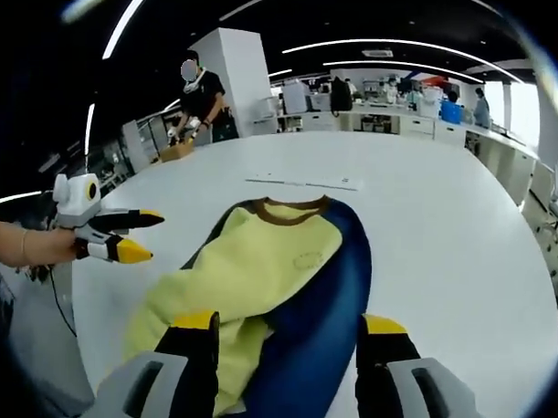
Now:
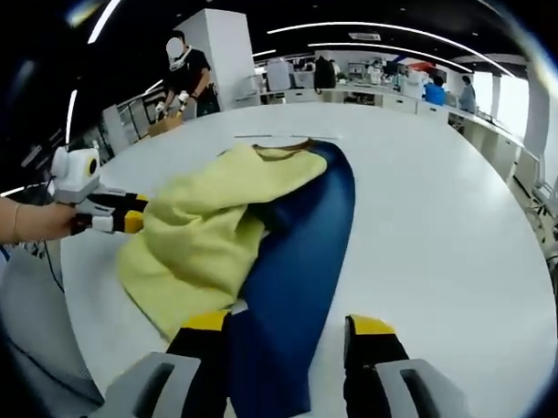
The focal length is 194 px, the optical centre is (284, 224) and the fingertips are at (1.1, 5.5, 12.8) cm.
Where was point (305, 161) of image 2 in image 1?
[318, 233]
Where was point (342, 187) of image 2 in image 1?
[357, 269]
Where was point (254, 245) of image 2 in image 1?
[255, 351]
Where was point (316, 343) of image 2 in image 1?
out of view
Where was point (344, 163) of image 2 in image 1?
[360, 236]
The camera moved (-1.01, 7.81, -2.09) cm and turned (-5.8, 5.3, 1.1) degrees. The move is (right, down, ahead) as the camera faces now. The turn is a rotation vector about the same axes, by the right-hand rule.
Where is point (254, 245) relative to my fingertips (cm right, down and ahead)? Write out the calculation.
Same point in image 1: (255, 351)
Lens distortion: too large to triangulate
Estimated depth ≈ 16.9 cm
Right of the camera = (x - centre x) * depth / focal length = (254 - 284) * 16.9 / 194 = -2.6 cm
Down from the camera = (y - centre y) * depth / focal length = (245 - 224) * 16.9 / 194 = 1.8 cm
From the fingertips = (right, down, depth) - fingertips = (-2.6, 1.8, 16.9) - (1.1, 5.5, 12.8) = (-3.7, -3.7, 4.1) cm
If I closed now, would that point be between the fingertips? no
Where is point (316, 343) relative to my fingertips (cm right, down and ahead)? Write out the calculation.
Same point in image 1: out of view, so can't triangulate
Estimated depth ≈ 11.0 cm
Right of the camera ≈ 2.1 cm
Down from the camera ≈ 7.9 cm
From the fingertips = (right, down, depth) - fingertips = (2.1, 7.9, 11.0) - (1.1, 5.5, 12.8) = (1.0, 2.4, -1.8) cm
If I closed now, would that point be between the fingertips? no
